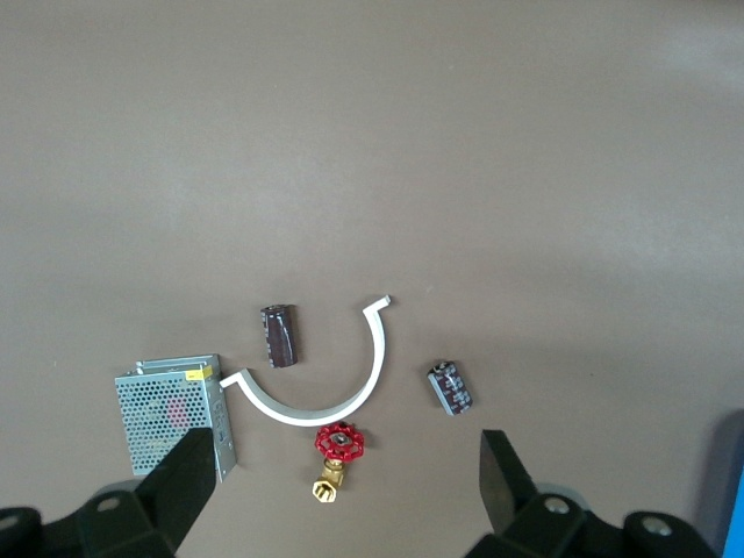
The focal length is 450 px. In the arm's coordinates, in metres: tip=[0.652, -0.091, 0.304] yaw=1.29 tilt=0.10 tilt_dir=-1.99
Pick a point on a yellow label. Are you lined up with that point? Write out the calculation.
Yellow label: at (192, 374)
Where the gripper would land: (395, 321)
Offset right in the image ~ -0.206 m
Offset up in the image ~ -0.048 m
Image right, in the arm's axes = (cos(yaw), sin(yaw)) = (cos(1.29), sin(1.29)) = (0.277, 0.961)
Image up, in the arm's axes = (-sin(yaw), cos(yaw)) = (-0.961, 0.277)
Move = offset right * image right + offset up * image up = -0.206 * (0.277, 0.961) + (-0.048) * (-0.961, 0.277) = (-0.011, -0.211) m
Target = tip + move = (0.652, -0.091) + (-0.011, -0.211) = (0.641, -0.302) m
Distance to move = sqrt((-0.011)**2 + (-0.211)**2) = 0.211 m
Lined up (within 0.02 m)? 0.211 >= 0.02, so no
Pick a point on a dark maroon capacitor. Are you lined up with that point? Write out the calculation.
Dark maroon capacitor: at (277, 314)
Where the gripper would land: (395, 321)
Offset right in the image ~ -0.118 m
Offset up in the image ~ 0.012 m
Image right, in the arm's axes = (cos(yaw), sin(yaw)) = (cos(1.29), sin(1.29)) = (0.277, 0.961)
Image up, in the arm's axes = (-sin(yaw), cos(yaw)) = (-0.961, 0.277)
Move = offset right * image right + offset up * image up = -0.118 * (0.277, 0.961) + 0.012 * (-0.961, 0.277) = (-0.044, -0.110) m
Target = tip + move = (0.652, -0.091) + (-0.044, -0.110) = (0.608, -0.201) m
Distance to move = sqrt((-0.044)**2 + (-0.110)**2) = 0.118 m
Lined up (within 0.02 m)? 0.118 >= 0.02, so no
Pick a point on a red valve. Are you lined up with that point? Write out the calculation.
Red valve: at (340, 442)
Where the gripper would land: (395, 321)
Offset right in the image ~ -0.056 m
Offset up in the image ~ -0.118 m
Image right, in the arm's axes = (cos(yaw), sin(yaw)) = (cos(1.29), sin(1.29)) = (0.277, 0.961)
Image up, in the arm's axes = (-sin(yaw), cos(yaw)) = (-0.961, 0.277)
Move = offset right * image right + offset up * image up = -0.056 * (0.277, 0.961) + (-0.118) * (-0.961, 0.277) = (0.098, -0.087) m
Target = tip + move = (0.652, -0.091) + (0.098, -0.087) = (0.750, -0.178) m
Distance to move = sqrt(0.098**2 + (-0.087)**2) = 0.131 m
Lined up (within 0.02 m)? 0.131 >= 0.02, so no
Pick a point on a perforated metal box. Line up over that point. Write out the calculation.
Perforated metal box: at (169, 395)
Where the gripper would land: (395, 321)
Offset right in the image ~ -0.233 m
Offset up in the image ~ -0.070 m
Image right, in the arm's axes = (cos(yaw), sin(yaw)) = (cos(1.29), sin(1.29)) = (0.277, 0.961)
Image up, in the arm's axes = (-sin(yaw), cos(yaw)) = (-0.961, 0.277)
Move = offset right * image right + offset up * image up = -0.233 * (0.277, 0.961) + (-0.070) * (-0.961, 0.277) = (0.003, -0.243) m
Target = tip + move = (0.652, -0.091) + (0.003, -0.243) = (0.655, -0.334) m
Distance to move = sqrt(0.003**2 + (-0.243)**2) = 0.243 m
Lined up already (within 0.02 m)? 0.243 >= 0.02, so no
